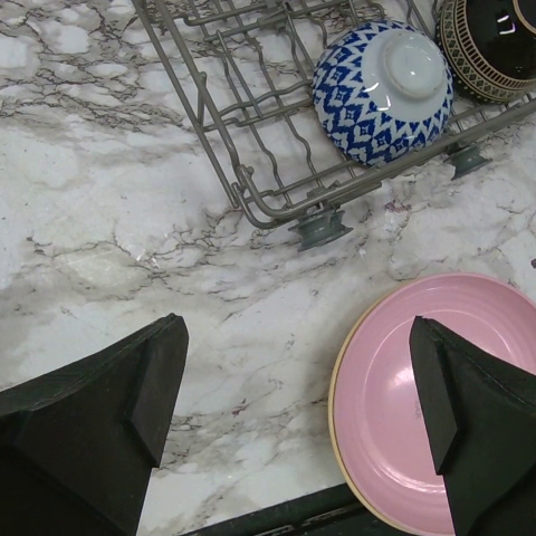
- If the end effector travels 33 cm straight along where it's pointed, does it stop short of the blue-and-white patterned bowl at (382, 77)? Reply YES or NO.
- NO
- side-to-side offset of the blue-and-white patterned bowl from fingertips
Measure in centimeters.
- 5.2 cm right
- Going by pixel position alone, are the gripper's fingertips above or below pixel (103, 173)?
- below
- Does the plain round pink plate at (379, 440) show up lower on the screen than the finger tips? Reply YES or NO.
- YES
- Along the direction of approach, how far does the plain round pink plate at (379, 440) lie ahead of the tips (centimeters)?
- 3.6 cm
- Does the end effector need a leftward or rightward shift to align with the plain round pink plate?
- right
